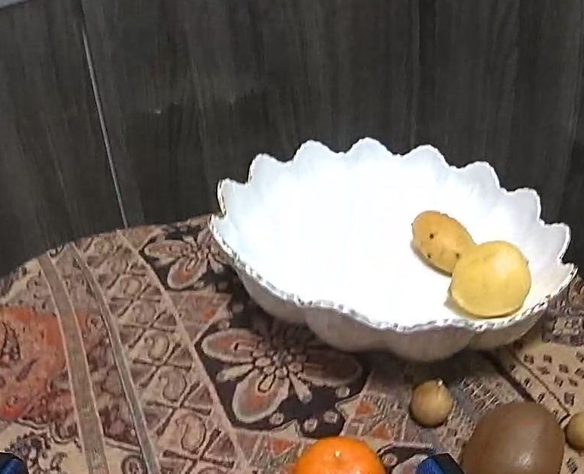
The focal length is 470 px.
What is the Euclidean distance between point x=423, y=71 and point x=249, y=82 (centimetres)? 26.6
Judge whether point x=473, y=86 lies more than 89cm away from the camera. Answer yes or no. no
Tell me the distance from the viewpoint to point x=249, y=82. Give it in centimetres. 53.9
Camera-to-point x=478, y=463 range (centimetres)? 20.0
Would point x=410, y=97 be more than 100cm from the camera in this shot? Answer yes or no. no
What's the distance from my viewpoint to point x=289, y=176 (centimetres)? 44.3
